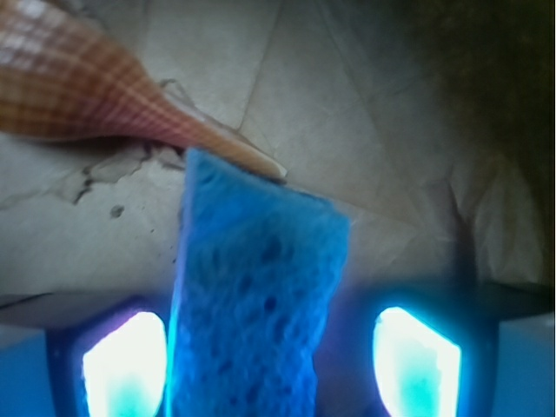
Q: Could you check if the spot at pixel (511, 123) is closer to the camera than 6.5 centimeters?
A: no
Q: Give the 3D distance separating the spot at pixel (387, 83) and the spot at pixel (511, 123).
A: That's roughly 4.5 centimeters.
Q: What's the length of the vector from the spot at pixel (136, 279) to the spot at pixel (232, 80)?
A: About 5.4 centimeters apart.
Q: Could you work out the distance between the spot at pixel (476, 105) and the spot at pixel (220, 23)?
A: I'd say 8.1 centimeters.
Q: Please report the distance between the lens and the spot at pixel (136, 279).
A: It's roughly 6.6 centimeters from the lens.
Q: The spot at pixel (220, 23) is how far from the camera?
A: The camera is 7.0 centimeters from the spot at pixel (220, 23).
